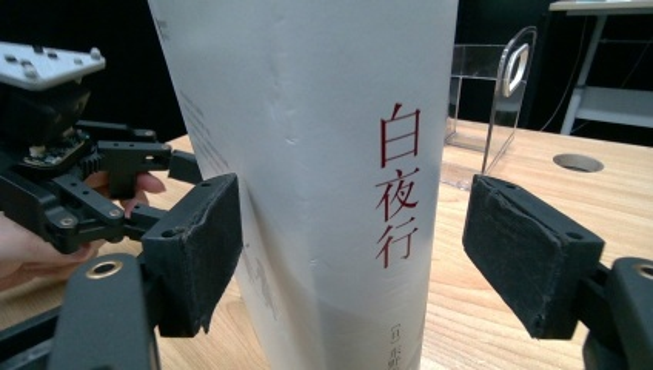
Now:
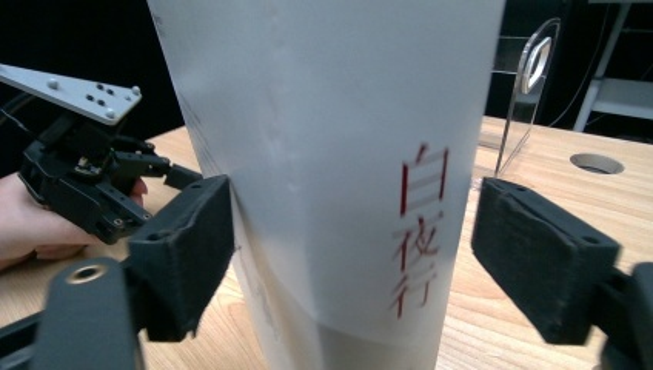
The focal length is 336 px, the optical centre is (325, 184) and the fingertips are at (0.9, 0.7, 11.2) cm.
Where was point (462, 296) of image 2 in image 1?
[453, 288]
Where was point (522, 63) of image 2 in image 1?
[502, 68]
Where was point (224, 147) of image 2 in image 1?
[228, 130]
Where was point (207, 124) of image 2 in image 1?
[209, 112]
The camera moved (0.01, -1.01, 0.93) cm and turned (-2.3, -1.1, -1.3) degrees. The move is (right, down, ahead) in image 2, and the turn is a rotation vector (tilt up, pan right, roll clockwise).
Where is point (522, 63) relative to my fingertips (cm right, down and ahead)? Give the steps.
Same point in image 1: (502, 68)
Lens distortion: small
With the camera's turn undone = (502, 68) rotated by (2.3, 1.1, 1.3) degrees = (516, 56)
Shift in y = 56 - 63 = -7 px, too small to triangulate
Depth ≈ 27.8 cm
Right of the camera ≈ 16.5 cm
Down from the camera ≈ -10.1 cm
From the fingertips = (right, down, depth) - fingertips = (16.5, -10.1, 27.8) - (0.9, 0.7, 11.2) = (15.6, -10.8, 16.6) cm
Would the fingertips close on that exact spot? no
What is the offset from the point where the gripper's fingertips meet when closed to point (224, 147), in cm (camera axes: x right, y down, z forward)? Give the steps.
Same point in image 1: (228, 130)
Lens distortion: small
With the camera's turn undone = (228, 130) rotated by (2.3, 1.1, 1.3) degrees = (236, 114)
Shift in y = 114 - 147 = -33 px
Pixels from centre = 114 - 184 = -70 px
Depth = (focal length × move down - pixels from centre × move ahead) / shift = (336 × (-1.01) - (-70) × 0.93) / (-33) = (-339.36 - (-65.1)) / (-33) = -274.26 / (-33) = 8.3 cm
Right of the camera = (x - centre x) × depth / focal length = (224 - 325) × 8.3 / 336 = -2.5 cm
Down from the camera = (y - centre y) × depth / focal length = (147 - 184) × 8.3 / 336 = -0.9 cm
From the fingertips = (right, down, depth) - fingertips = (-2.5, -0.9, 8.3) - (0.9, 0.7, 11.2) = (-3.4, -1.6, -2.9) cm
Would the fingertips close on that exact spot? no
